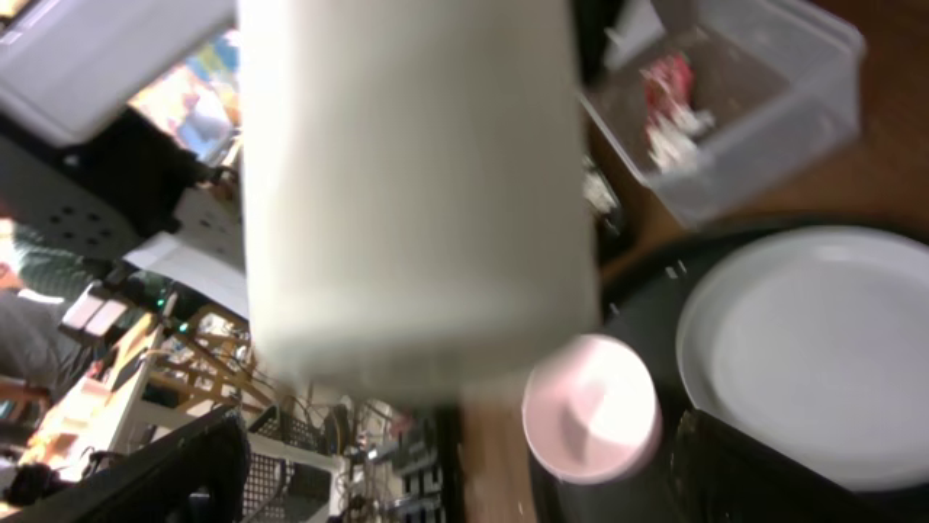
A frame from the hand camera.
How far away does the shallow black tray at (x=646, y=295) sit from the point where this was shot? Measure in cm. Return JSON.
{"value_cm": 45.9}
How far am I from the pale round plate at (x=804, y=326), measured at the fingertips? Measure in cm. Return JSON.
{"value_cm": 37.1}
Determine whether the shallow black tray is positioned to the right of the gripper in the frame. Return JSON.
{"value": true}
